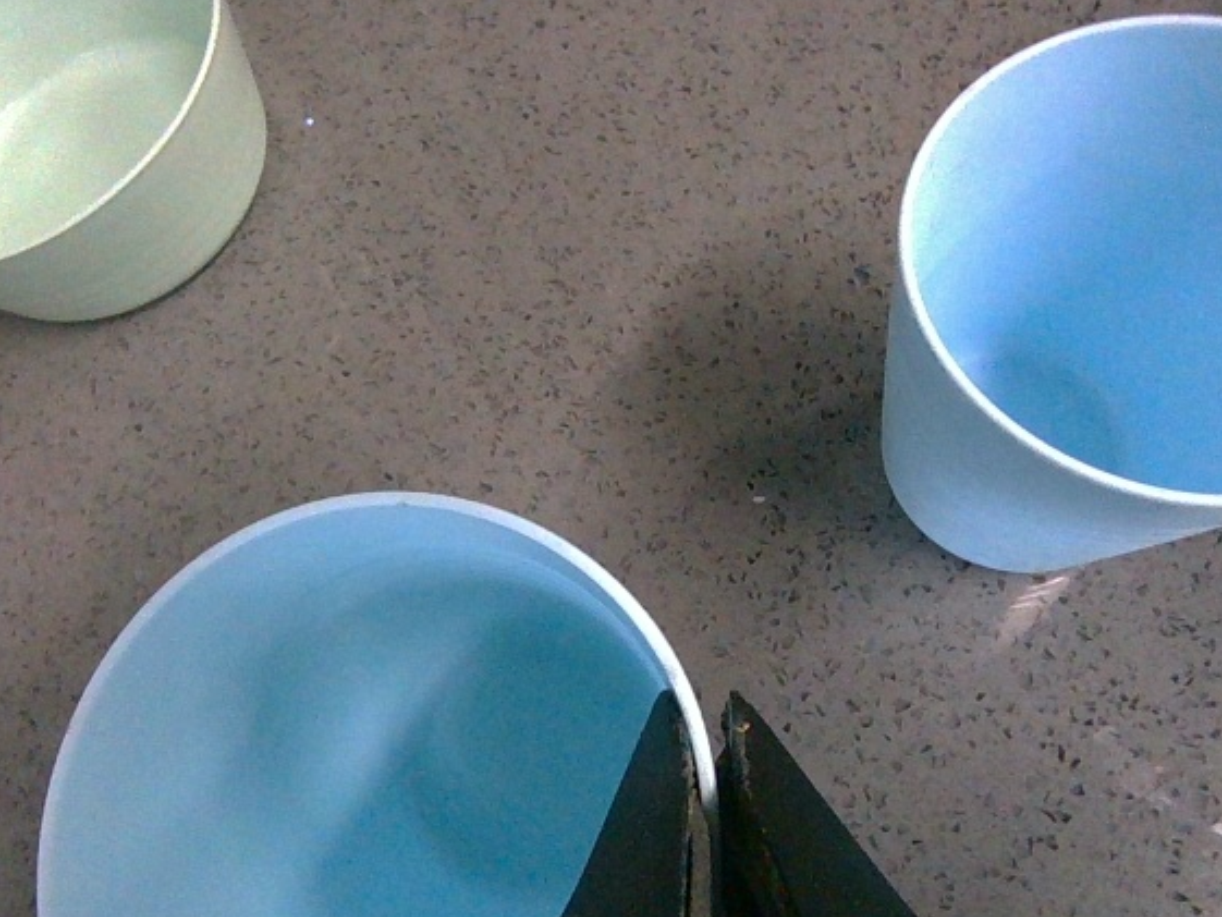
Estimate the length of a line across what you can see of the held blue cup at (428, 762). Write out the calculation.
Real size ≈ 7.1 cm
Endpoints: (57, 762), (709, 762)
Size in pixels = 709 - 57 = 652 px
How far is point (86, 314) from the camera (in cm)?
24.0
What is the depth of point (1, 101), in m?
0.27
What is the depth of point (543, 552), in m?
0.10
